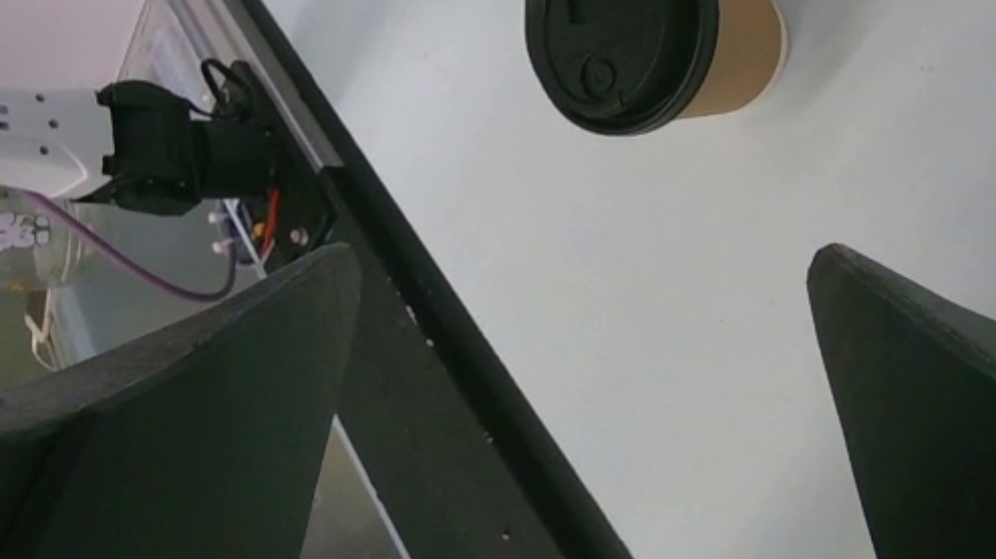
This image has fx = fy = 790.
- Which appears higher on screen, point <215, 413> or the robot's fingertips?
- In the camera image, the robot's fingertips appear higher than point <215, 413>.
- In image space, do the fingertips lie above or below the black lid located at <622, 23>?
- The fingertips appear below the black lid located at <622, 23> in the photo.
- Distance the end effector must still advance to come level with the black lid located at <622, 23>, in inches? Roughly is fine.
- Still 6 in.
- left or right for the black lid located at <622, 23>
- Looks like right.
